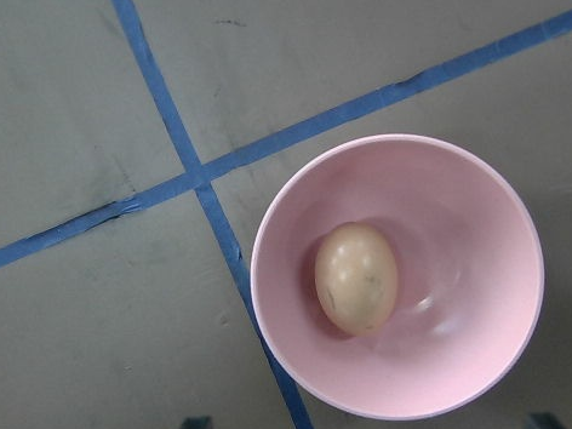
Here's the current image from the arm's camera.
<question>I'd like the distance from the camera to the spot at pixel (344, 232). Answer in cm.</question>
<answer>28.6</answer>
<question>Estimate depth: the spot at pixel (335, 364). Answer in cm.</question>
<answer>28.5</answer>
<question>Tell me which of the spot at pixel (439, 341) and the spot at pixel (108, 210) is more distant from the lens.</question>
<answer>spot at pixel (108, 210)</answer>
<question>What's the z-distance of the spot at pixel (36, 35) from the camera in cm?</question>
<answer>33.1</answer>
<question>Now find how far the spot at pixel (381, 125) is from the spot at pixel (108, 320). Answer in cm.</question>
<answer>19.7</answer>
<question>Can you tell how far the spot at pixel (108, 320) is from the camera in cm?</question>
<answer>34.1</answer>
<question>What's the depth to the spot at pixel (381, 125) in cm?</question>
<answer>30.5</answer>
